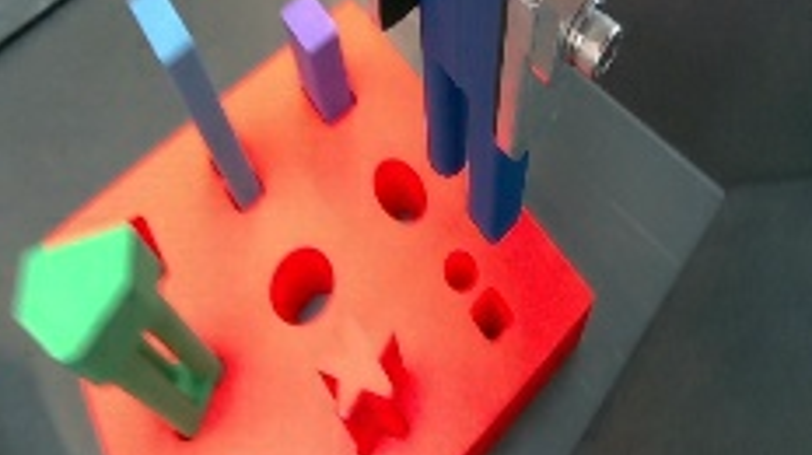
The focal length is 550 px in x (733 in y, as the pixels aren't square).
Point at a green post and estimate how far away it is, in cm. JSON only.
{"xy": [96, 306], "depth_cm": 19.2}
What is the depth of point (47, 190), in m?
0.40
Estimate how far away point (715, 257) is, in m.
0.33
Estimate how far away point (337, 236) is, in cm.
31.3
